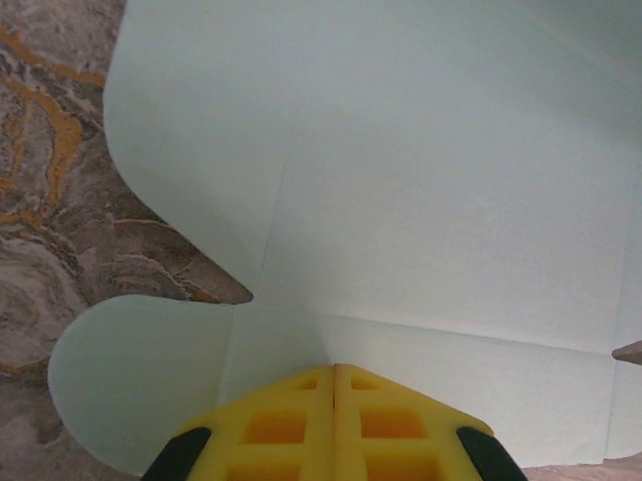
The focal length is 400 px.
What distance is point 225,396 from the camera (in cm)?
8.6

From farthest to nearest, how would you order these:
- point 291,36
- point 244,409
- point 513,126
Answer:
1. point 513,126
2. point 291,36
3. point 244,409

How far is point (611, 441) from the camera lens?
14.7 cm

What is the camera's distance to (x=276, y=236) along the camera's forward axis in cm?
9.1

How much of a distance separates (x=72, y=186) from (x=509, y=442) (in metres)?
0.138

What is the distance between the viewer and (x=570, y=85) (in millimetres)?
136

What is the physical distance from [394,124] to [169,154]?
0.057 meters

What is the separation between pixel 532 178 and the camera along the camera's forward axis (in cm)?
12.8

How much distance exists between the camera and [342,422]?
0.212ft

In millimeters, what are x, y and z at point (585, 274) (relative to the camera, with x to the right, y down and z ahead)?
(93, 12, 140)

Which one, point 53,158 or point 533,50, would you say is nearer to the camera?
point 53,158

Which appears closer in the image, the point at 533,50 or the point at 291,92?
the point at 291,92

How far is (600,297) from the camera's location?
14.4cm

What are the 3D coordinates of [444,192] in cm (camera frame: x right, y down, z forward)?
(3.4, -1.4, 11.2)

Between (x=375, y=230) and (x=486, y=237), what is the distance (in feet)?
0.129

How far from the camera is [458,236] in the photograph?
4.51 inches

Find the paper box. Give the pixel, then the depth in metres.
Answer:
(431, 200), 0.110 metres

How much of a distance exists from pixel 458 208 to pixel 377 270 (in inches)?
1.29
